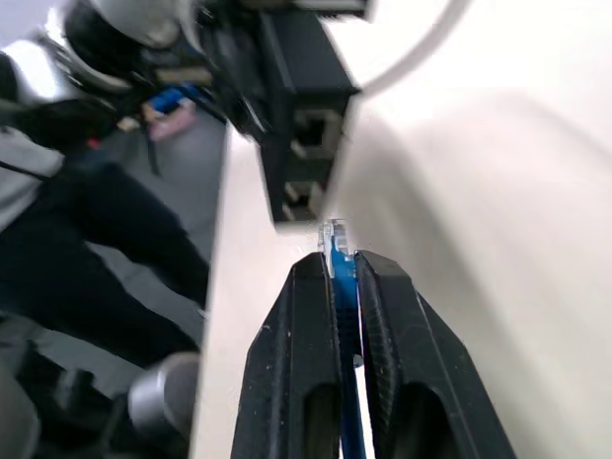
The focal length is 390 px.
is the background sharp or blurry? the background is quite blurry, while the gripper fingers up close look sharper.
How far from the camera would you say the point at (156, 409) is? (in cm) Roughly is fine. About 37 centimeters from the camera.
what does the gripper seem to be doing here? it seems to be lining up a blue cable with a metal tip to plug into a port on a black device.
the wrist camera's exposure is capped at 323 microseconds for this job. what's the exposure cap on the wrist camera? the exposure is capped at 323 microseconds.
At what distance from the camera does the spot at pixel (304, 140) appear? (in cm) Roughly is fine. Roughly 12 centimeters.
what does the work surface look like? it's a plain white or cream-colored tabletop.
